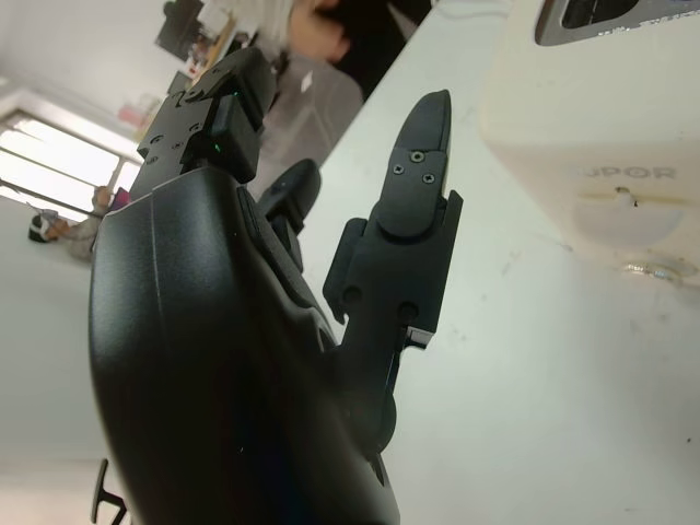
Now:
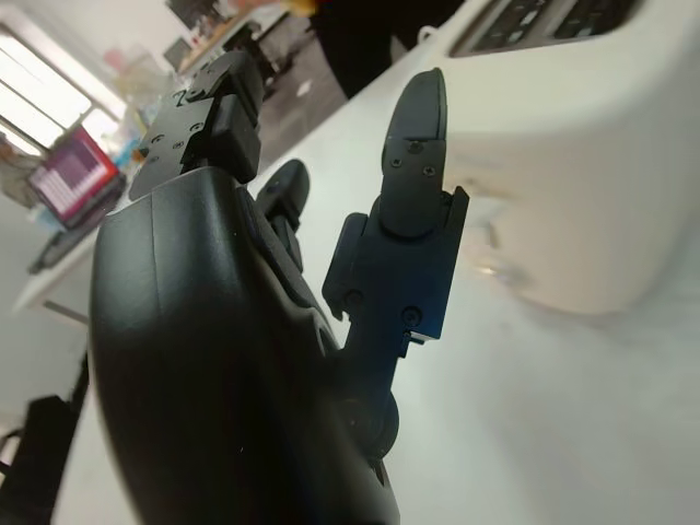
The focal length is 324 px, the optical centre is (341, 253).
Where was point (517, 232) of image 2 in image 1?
[689, 232]
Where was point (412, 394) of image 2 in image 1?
[563, 413]
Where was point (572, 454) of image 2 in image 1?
out of view
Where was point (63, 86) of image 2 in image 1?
[92, 152]
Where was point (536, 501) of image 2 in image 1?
out of view
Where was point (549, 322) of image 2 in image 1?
out of view
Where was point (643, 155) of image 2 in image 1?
out of view
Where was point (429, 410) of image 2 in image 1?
[589, 429]
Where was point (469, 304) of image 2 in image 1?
[603, 299]
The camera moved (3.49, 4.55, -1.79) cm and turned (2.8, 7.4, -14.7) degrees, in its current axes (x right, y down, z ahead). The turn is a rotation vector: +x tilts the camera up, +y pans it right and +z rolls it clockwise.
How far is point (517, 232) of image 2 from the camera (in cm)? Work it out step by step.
Same point in image 1: (689, 232)
Lens distortion: too large to triangulate
Depth by eye ≈ 17.2 cm
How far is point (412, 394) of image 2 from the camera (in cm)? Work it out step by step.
Same point in image 1: (563, 413)
Lens distortion: small
With the camera's turn undone = (563, 413) rotated by (-2.8, -7.4, 14.7) degrees = (465, 466)
Disparity in y = 466 − 394 = 72 px
Pixels from centre = 466 − 253 = 213 px
Depth = (focal length × move down − pixels from centre × move ahead) / disparity = (324 × 4.55 − 213 × (-1.79)) / 72 = (1474.2 − (-381.27)) / 72 = 1855.47 / 72 = 25.8 cm
